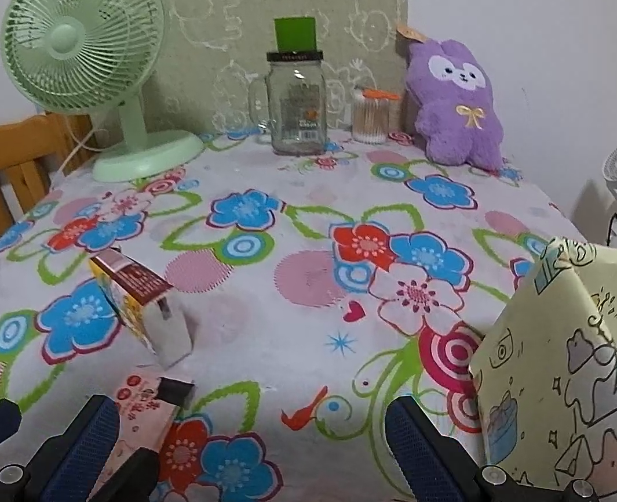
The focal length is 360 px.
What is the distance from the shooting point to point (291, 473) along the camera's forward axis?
13.8cm

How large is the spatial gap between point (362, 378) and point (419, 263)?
0.390ft

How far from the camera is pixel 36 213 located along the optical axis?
36.9 cm

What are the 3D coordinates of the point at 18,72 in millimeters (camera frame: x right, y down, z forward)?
(-339, -243, 293)

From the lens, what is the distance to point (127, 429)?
0.461ft

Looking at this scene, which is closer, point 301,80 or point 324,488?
point 324,488

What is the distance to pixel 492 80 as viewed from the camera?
0.517 meters

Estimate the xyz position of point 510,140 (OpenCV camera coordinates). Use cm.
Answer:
(38.6, -21.7, 57.6)

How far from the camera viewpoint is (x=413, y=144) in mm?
522

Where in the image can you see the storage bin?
(602,369)

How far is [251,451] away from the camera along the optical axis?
0.481 ft

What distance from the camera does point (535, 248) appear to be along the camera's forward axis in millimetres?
298

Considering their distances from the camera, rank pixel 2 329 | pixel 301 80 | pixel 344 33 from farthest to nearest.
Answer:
pixel 344 33 > pixel 301 80 > pixel 2 329

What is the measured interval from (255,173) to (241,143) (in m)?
0.129

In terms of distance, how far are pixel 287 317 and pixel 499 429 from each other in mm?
142

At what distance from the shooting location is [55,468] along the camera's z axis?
0.057 meters

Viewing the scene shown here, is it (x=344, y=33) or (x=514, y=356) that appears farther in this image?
(x=344, y=33)

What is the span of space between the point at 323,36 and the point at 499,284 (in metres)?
0.449
